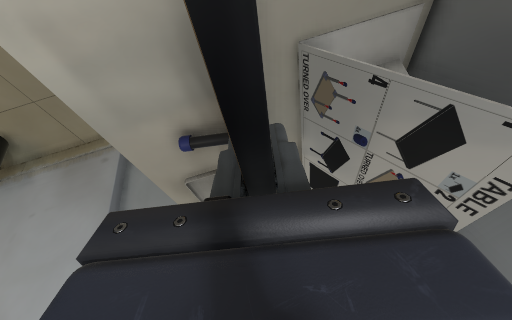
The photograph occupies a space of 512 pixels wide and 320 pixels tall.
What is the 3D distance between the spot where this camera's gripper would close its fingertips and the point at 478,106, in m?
0.219

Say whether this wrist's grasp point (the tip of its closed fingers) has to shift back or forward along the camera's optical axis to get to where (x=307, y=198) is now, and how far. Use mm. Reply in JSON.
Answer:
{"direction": "back", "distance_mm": 89}

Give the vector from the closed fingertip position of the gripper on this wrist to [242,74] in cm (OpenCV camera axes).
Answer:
(-0.6, -0.8, -9.9)

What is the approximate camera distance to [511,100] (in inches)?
10.67

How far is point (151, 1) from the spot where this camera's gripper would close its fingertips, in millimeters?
222

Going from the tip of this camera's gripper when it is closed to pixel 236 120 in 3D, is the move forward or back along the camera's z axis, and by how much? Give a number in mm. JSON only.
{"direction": "back", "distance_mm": 85}

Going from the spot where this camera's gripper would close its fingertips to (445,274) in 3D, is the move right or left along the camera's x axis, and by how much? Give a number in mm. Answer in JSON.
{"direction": "right", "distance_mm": 40}

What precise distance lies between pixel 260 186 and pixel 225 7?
0.274 feet

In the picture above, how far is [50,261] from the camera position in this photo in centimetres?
94.9

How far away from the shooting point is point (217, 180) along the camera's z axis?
11.0cm

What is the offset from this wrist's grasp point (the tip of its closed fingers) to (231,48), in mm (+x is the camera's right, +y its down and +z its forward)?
(-8, -13, -106)

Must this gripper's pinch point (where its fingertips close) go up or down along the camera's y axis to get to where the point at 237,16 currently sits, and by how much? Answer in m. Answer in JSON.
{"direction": "up", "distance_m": 0.017}

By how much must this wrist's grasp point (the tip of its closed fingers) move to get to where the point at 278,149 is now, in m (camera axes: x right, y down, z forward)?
(0.011, 0.010, -0.037)

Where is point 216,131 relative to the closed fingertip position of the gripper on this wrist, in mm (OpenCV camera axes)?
(-78, -39, 264)

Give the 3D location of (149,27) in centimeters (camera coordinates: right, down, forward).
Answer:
(-13.0, -16.2, 27.1)

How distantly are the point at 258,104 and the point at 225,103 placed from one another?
0.011 m

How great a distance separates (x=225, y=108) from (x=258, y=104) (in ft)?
0.036

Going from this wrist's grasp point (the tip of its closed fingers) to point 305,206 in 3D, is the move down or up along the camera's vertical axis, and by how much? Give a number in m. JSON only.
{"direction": "down", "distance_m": 0.031}

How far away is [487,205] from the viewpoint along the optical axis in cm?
27.2

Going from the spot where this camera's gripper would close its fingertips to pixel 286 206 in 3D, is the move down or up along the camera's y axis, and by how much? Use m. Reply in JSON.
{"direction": "down", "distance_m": 0.031}
